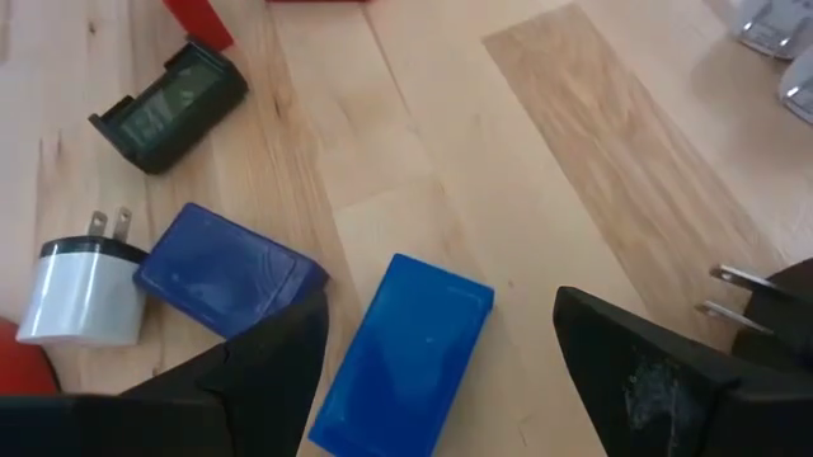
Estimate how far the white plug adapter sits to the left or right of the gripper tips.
Left by 11.8 cm.

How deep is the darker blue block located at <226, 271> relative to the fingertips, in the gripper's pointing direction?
3.1 cm.

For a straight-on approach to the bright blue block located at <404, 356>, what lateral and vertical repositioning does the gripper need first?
Left by 1.1 cm; down by 2.0 cm.

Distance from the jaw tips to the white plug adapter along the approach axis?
2.2 cm.

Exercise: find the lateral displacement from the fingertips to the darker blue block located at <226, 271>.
Left by 7.3 cm.

